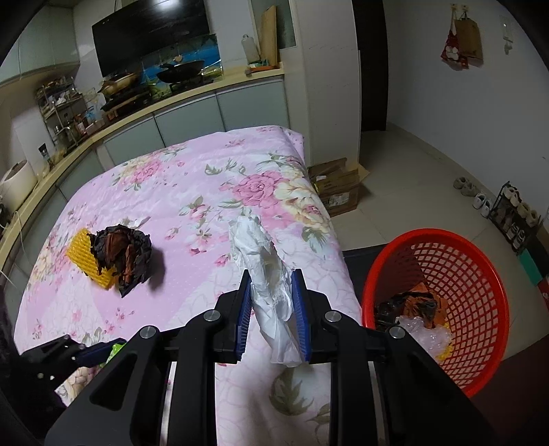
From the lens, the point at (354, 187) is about 42 inches away.
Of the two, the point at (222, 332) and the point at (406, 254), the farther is the point at (406, 254).
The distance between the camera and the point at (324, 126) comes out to 38 inches.
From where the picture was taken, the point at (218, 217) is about 10 inches away.
